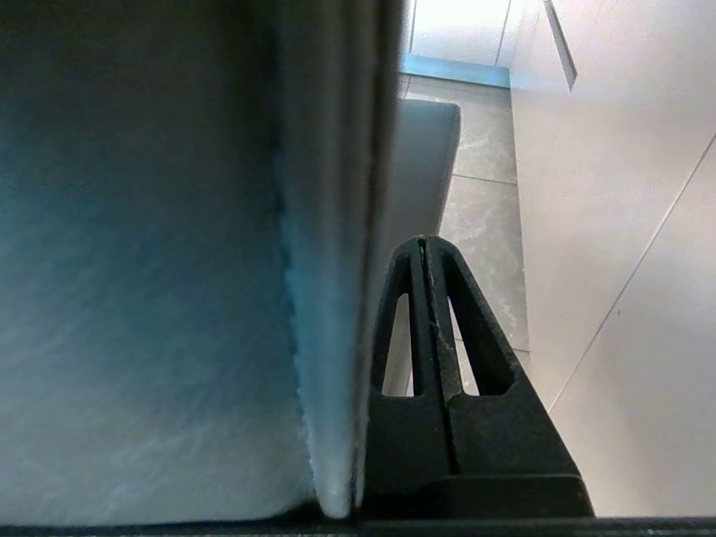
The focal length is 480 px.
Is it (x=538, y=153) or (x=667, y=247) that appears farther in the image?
(x=538, y=153)

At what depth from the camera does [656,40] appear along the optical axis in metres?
0.649

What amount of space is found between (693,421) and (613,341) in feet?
0.747

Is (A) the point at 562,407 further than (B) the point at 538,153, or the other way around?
(B) the point at 538,153

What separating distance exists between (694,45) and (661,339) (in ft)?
1.161

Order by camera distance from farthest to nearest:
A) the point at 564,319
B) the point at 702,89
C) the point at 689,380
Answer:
the point at 564,319
the point at 702,89
the point at 689,380

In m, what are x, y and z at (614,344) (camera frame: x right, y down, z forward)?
(0.329, 0.097, 0.599)

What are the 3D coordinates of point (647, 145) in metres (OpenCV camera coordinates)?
(0.387, -0.166, 0.622)

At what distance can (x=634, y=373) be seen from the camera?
0.520m

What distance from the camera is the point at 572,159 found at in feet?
3.050

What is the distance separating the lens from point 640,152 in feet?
2.096

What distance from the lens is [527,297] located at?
1.085m

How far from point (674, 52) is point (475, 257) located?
648 mm

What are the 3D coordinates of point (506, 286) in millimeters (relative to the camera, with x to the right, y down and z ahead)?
(348, 41, 1115)

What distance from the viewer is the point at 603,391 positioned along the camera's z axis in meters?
0.605

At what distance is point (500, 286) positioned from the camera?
3.652 feet

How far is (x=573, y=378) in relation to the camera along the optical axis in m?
0.727

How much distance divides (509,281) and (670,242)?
0.628 metres

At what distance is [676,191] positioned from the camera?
516 mm

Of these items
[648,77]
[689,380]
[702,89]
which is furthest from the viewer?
[648,77]

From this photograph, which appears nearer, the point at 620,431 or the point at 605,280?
the point at 620,431

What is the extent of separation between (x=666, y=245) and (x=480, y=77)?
1.499m

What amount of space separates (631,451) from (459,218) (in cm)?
86.9
